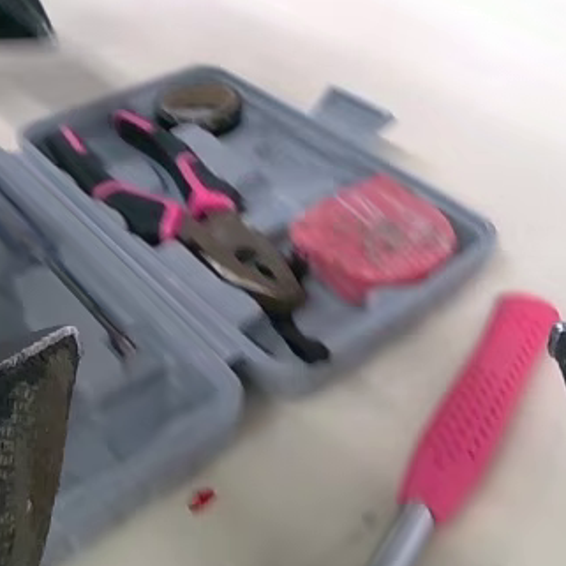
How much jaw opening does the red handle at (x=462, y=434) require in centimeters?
The real-world width of the red handle at (x=462, y=434) is close to 2.0 centimeters.

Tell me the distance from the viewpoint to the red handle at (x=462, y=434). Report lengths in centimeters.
From where the picture was taken, the red handle at (x=462, y=434) is about 20.7 centimeters away.

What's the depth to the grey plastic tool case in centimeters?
The z-distance from the camera to the grey plastic tool case is 21.6 centimeters.

